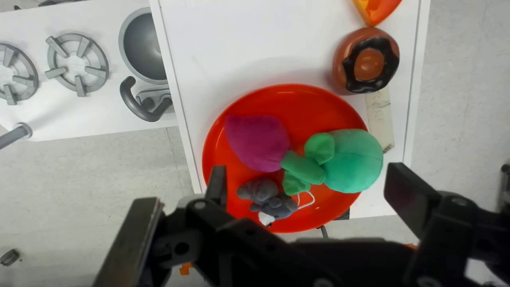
[request] With a dark bar growing down from the image's top, would the magenta plush at (257,136) stay uncovered longer than the brown donut toy at (367,55)?
[reply] Yes.
[request] Measuring each object's horizontal distance from the right edge of the image, which is farther, the magenta plush at (257,136) or the brown donut toy at (367,55)?
[reply] The magenta plush.
[request] To move the view from the brown donut toy at (367,55) over to the magenta plush at (257,136), should the frame pan right or left?
[reply] Left.
